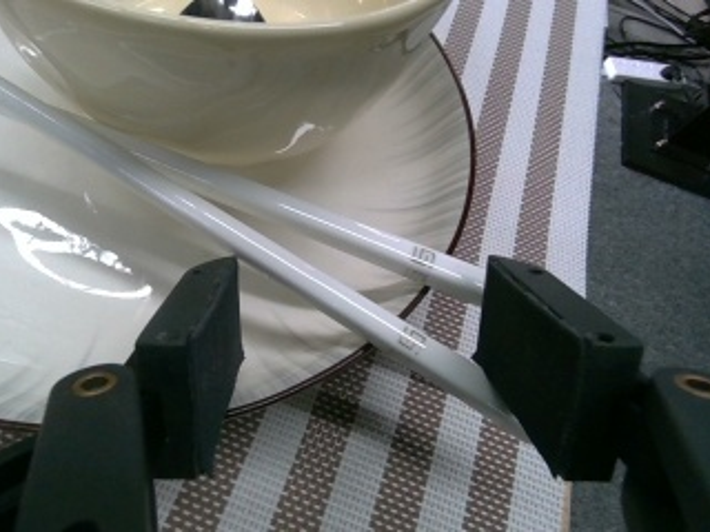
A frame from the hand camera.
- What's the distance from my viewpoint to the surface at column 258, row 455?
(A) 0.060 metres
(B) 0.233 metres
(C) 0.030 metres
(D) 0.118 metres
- (D) 0.118 metres
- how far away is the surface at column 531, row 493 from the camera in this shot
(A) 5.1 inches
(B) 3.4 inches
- (A) 5.1 inches
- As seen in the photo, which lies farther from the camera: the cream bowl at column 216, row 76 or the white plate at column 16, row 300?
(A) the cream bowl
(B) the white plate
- (B) the white plate
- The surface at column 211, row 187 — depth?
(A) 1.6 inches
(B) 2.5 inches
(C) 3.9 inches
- (C) 3.9 inches
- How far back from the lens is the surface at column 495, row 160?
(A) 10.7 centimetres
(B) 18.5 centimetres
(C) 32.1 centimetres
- (B) 18.5 centimetres
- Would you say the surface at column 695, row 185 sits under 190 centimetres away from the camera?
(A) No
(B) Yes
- (B) Yes
